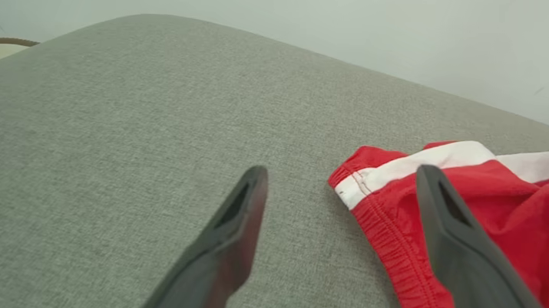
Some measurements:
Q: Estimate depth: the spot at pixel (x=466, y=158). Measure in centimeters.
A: 22.0 centimeters
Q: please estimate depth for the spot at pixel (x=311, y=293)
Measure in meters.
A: 0.184 meters
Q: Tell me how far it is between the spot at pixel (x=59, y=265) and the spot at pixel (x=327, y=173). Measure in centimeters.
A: 14.9 centimeters
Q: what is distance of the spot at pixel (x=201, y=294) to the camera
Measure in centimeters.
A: 7.0 centimeters
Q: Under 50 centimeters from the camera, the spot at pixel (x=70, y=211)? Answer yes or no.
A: Yes
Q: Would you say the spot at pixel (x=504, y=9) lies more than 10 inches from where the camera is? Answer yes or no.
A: Yes
